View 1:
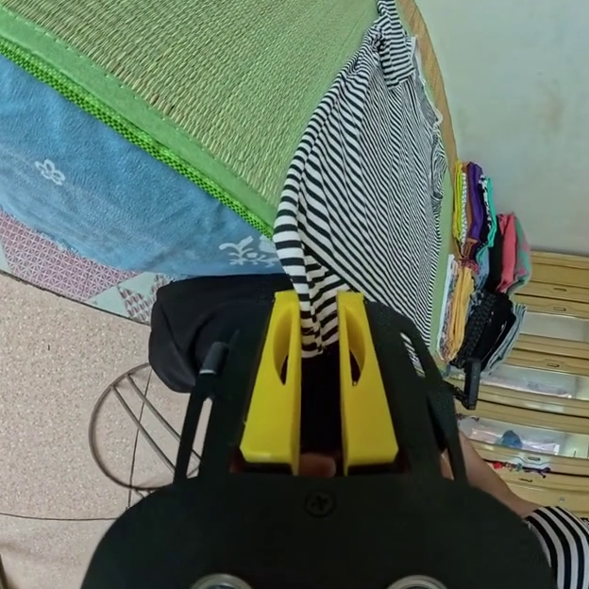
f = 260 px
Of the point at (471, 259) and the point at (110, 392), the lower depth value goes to the point at (110, 392).
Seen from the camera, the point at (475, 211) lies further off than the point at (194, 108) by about 78.3 centimetres.
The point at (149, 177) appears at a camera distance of 13.0 centimetres.
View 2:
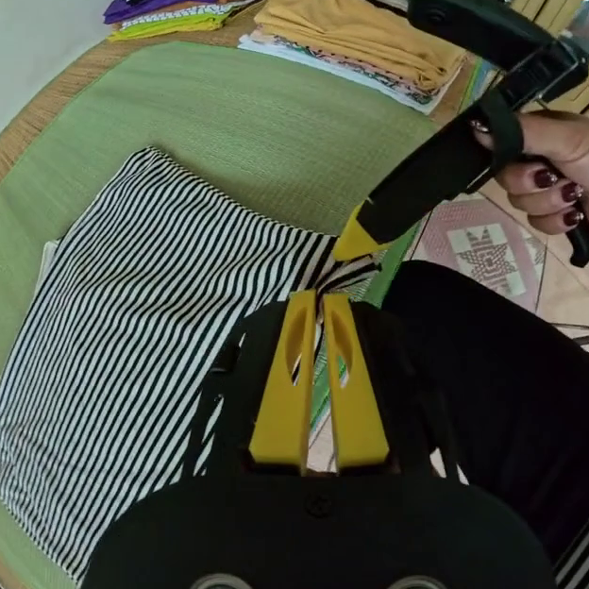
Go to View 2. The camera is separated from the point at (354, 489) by 4.7 centimetres.
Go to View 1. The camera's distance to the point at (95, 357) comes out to 52.8 centimetres.
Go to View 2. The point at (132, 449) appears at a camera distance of 16.8 centimetres.
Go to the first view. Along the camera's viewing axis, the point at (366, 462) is 5.8 centimetres out.
